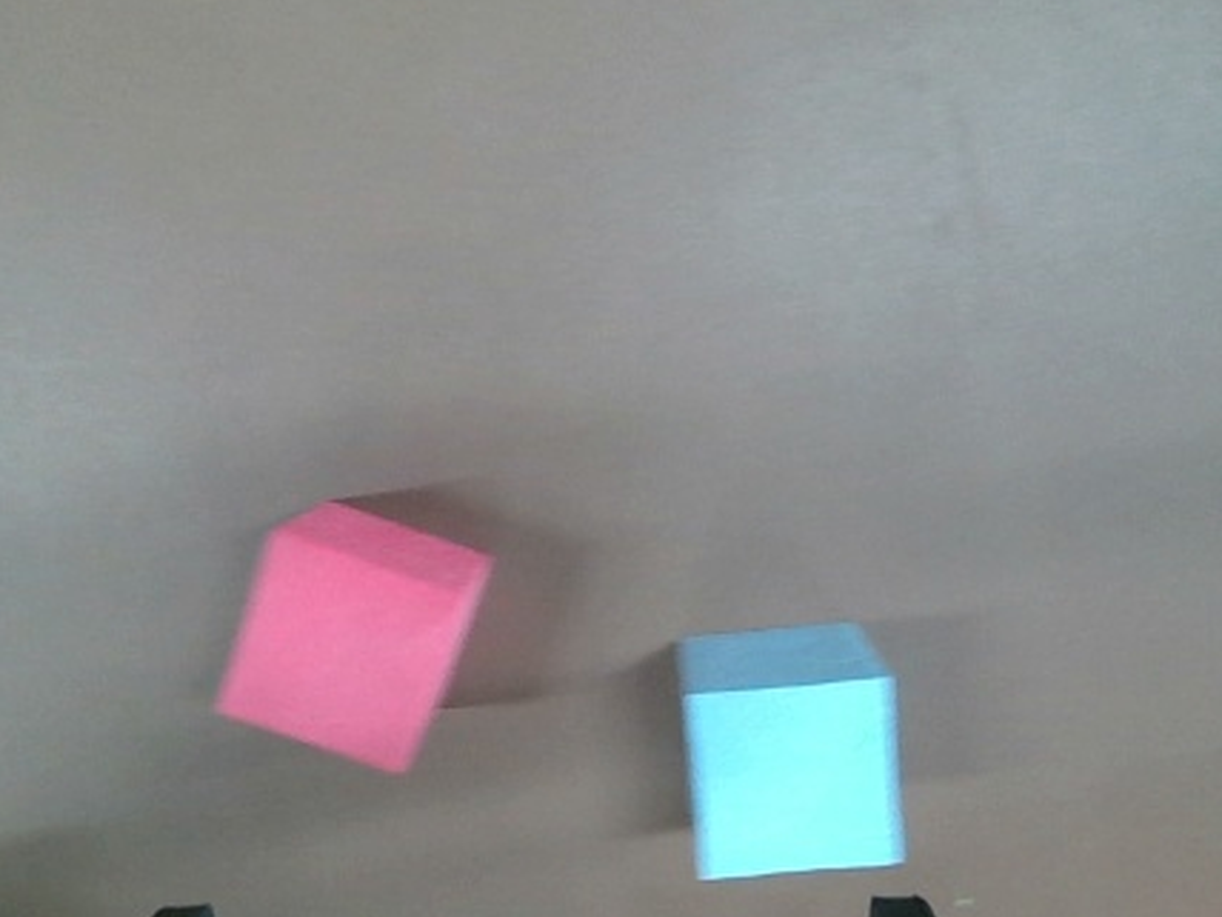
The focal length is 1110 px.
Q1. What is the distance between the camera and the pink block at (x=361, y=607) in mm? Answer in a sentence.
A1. The picture puts the pink block at (x=361, y=607) at a depth of 324 mm.

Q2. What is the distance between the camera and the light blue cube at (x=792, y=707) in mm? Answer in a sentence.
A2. The picture puts the light blue cube at (x=792, y=707) at a depth of 327 mm.

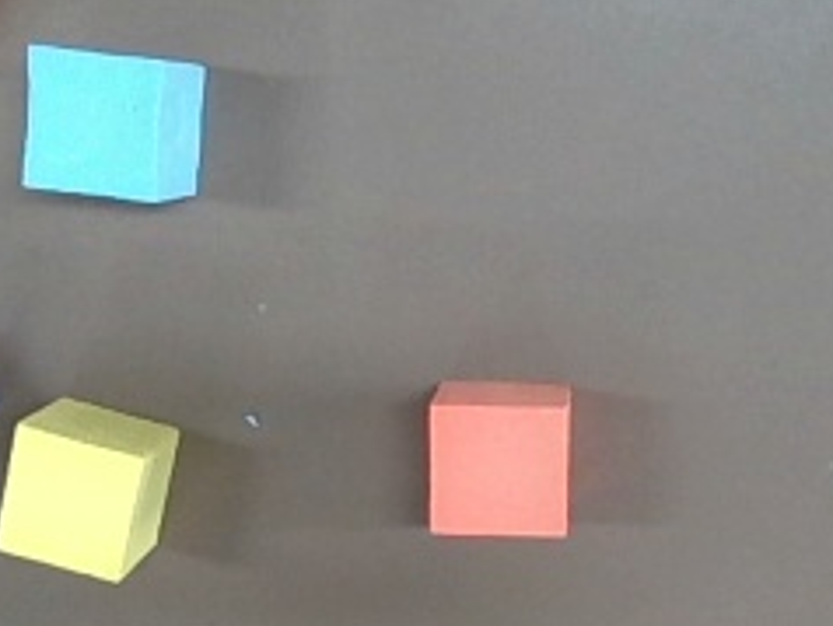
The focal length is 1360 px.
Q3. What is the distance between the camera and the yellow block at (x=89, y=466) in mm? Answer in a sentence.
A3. The picture puts the yellow block at (x=89, y=466) at a depth of 608 mm.

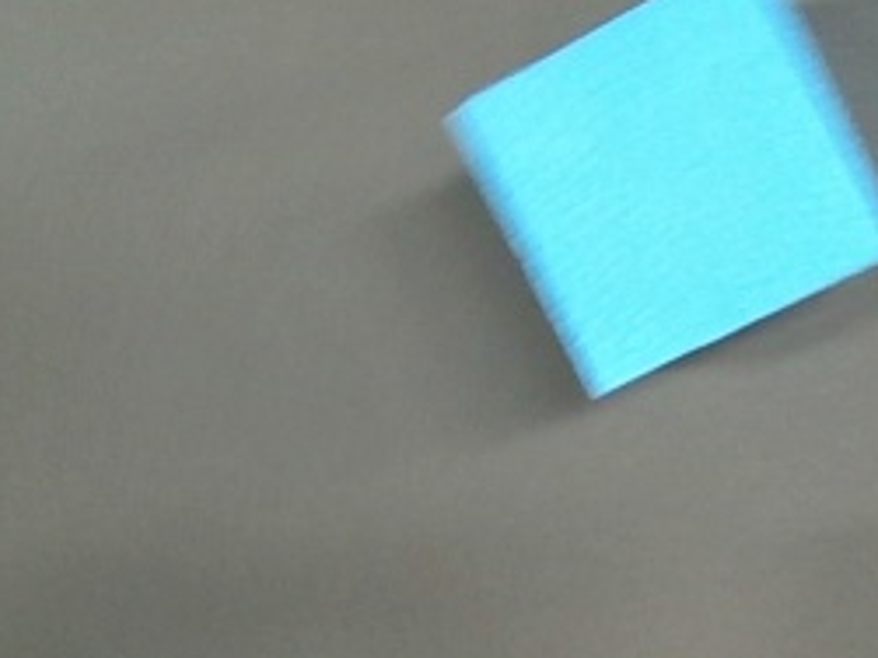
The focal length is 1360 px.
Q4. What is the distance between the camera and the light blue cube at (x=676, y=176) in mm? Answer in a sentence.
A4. The picture puts the light blue cube at (x=676, y=176) at a depth of 242 mm.

